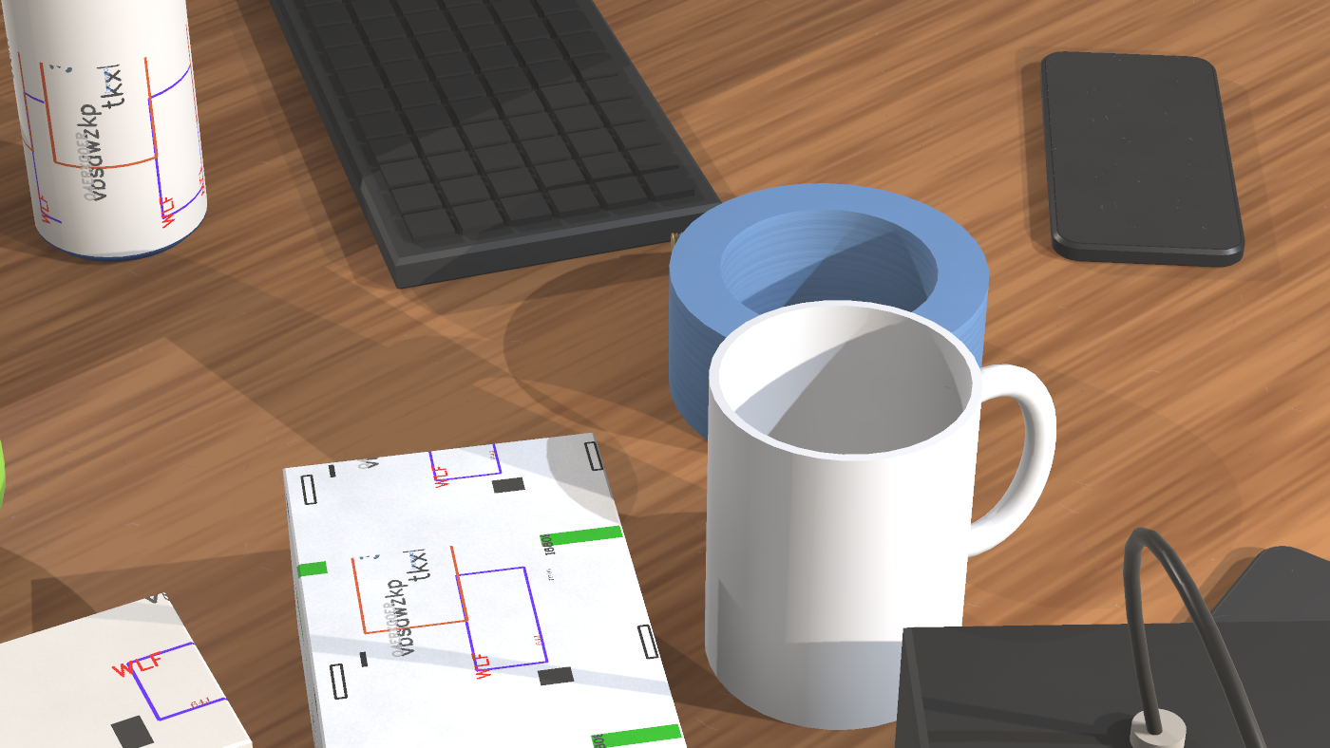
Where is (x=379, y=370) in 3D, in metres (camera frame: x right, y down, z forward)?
(-0.103, -0.001, 1.015)

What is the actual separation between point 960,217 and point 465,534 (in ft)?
1.097

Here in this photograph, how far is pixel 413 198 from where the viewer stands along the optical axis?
1.077 m

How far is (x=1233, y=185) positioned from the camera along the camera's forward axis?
1.105 m

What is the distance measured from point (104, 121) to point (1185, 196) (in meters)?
0.413

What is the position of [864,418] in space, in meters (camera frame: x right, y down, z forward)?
(0.063, 0.014, 0.890)

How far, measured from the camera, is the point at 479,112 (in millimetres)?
1129

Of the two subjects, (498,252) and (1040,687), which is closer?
(1040,687)

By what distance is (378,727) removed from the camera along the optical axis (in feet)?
2.520

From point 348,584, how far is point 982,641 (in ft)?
0.603

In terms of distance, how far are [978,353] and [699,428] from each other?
10.1 centimetres

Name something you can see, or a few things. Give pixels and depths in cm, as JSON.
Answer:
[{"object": "phone", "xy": [1138, 160], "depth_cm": 111.8}]

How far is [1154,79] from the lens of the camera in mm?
1170

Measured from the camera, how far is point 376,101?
44.73 inches

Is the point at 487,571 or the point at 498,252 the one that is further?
the point at 498,252

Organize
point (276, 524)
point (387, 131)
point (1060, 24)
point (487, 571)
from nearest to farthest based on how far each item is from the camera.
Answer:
point (487, 571) → point (276, 524) → point (387, 131) → point (1060, 24)

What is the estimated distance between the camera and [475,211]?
3.511 feet

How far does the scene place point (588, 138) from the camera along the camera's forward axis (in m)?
1.114
